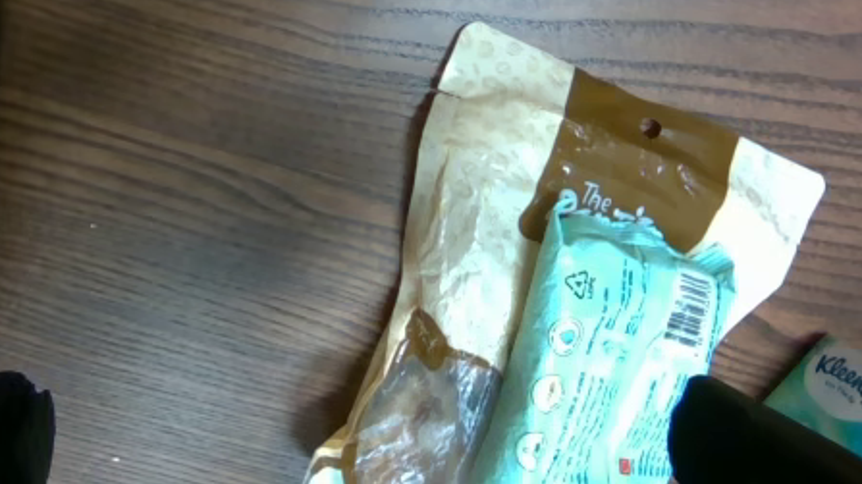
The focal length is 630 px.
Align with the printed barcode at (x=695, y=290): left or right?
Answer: The answer is right.
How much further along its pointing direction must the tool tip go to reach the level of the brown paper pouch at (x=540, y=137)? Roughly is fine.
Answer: Roughly 13 centimeters.
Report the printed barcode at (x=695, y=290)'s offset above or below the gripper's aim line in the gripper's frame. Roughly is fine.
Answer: Shift 5 centimeters down.
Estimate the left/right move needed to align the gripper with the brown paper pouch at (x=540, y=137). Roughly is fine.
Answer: Close to 7 centimeters to the right.
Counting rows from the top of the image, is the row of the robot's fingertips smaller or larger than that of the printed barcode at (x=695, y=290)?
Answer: The row number is larger for the robot's fingertips.
